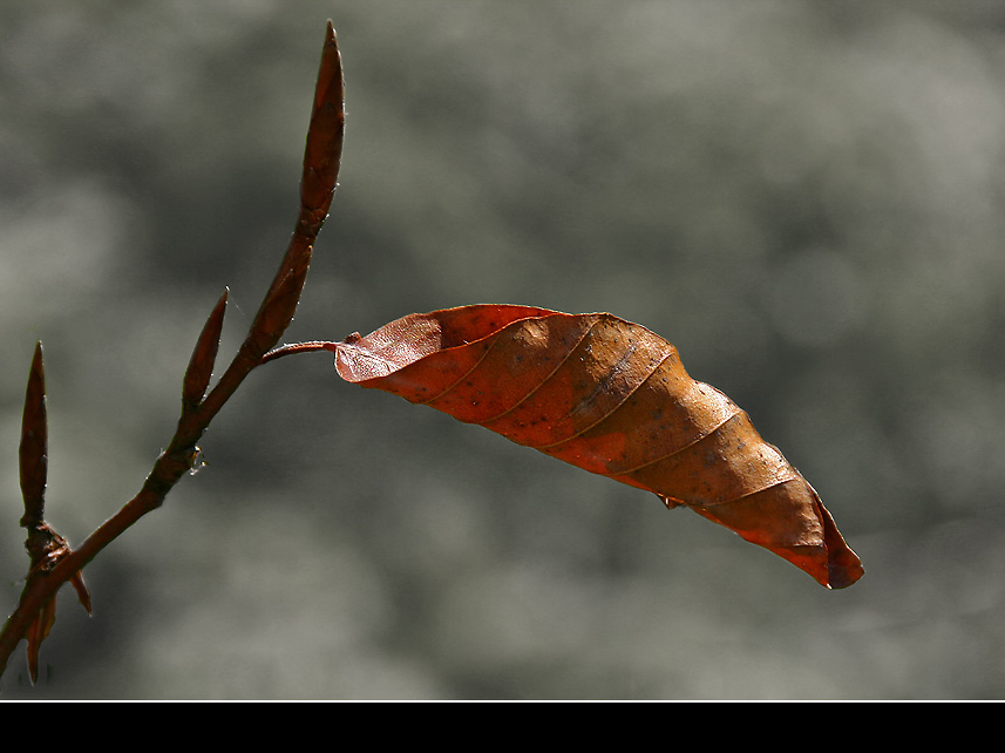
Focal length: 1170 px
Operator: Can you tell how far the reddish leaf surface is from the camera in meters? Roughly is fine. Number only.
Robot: 0.13
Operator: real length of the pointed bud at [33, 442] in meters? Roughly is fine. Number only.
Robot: 0.02
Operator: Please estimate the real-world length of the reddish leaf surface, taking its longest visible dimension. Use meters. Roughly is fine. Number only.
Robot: 0.06
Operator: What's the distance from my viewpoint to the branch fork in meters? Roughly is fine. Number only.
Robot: 0.13
